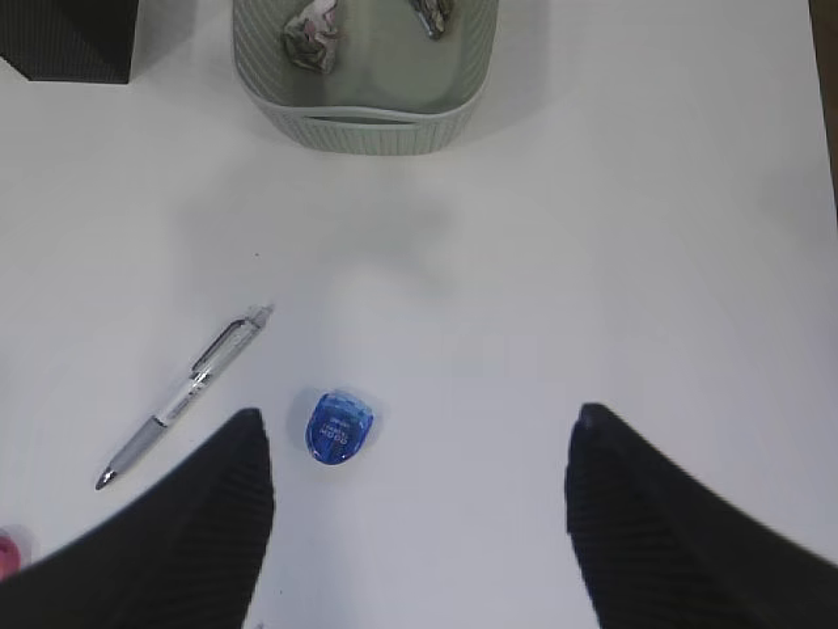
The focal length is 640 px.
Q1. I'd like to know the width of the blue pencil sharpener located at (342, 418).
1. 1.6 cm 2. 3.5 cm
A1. 2. 3.5 cm

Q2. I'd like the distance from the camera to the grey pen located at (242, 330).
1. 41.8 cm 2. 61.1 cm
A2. 1. 41.8 cm

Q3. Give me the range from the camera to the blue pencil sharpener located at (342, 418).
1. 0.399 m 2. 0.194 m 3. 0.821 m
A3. 1. 0.399 m

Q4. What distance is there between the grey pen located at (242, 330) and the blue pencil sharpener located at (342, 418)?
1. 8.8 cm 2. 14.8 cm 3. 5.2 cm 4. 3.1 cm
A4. 1. 8.8 cm

